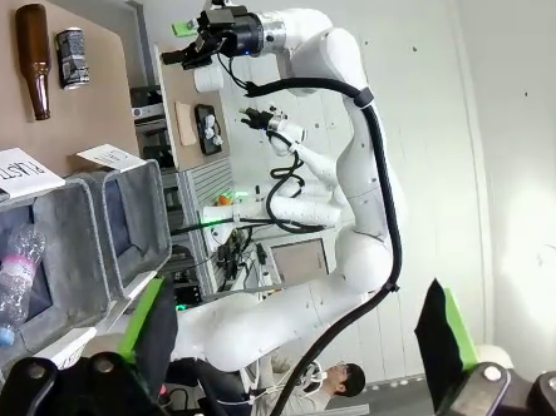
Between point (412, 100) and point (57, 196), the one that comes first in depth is point (57, 196).
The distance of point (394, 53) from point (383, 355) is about 2.26 metres.
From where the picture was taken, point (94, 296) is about 0.67 metres away.
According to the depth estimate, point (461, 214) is 3.09 metres from the camera.
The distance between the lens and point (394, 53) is 2.99 metres.
